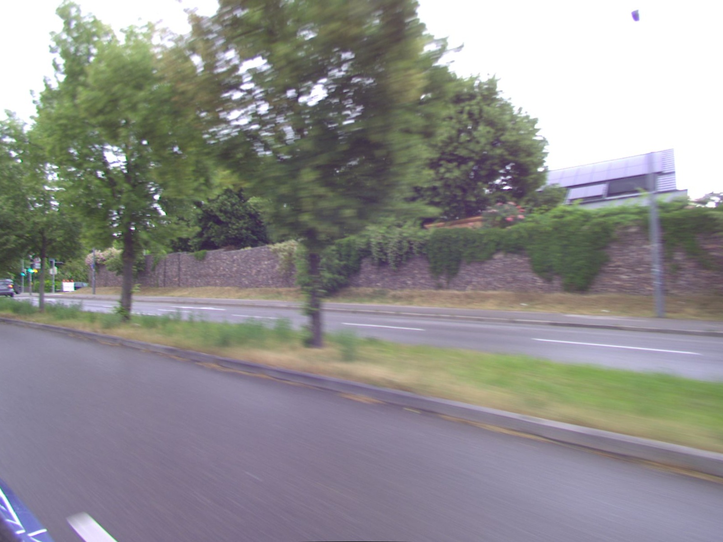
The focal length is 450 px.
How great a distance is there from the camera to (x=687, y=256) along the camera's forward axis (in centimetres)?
1613

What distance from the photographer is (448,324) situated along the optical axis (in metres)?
14.3

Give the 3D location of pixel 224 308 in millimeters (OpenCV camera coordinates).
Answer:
(-7086, 1904, 23362)

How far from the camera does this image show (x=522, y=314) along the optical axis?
53.7 ft

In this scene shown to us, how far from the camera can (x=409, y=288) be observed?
23.8 meters

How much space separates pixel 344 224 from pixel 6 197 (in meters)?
18.4

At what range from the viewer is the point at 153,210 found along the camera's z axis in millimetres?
13233

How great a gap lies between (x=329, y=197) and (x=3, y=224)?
15.6 meters

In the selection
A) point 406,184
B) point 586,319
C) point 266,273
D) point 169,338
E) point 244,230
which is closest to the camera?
point 406,184

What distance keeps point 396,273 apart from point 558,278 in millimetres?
8358

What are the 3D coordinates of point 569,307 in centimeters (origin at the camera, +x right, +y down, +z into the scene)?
(808, 139, 1761)

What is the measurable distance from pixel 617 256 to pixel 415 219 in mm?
13739

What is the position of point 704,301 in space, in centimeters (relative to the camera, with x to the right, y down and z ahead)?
(1156, 99, 1531)

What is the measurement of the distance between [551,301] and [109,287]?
41480 millimetres

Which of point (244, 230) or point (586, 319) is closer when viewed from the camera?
point (586, 319)

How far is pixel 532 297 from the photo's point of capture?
19.2 m

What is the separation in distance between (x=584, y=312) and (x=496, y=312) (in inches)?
122

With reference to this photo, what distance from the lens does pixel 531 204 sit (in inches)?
799

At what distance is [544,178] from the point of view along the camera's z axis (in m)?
24.4

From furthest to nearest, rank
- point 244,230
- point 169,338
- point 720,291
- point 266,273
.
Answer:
point 244,230 → point 266,273 → point 720,291 → point 169,338

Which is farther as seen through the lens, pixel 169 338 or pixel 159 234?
pixel 159 234

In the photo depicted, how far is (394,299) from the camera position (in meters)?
23.1
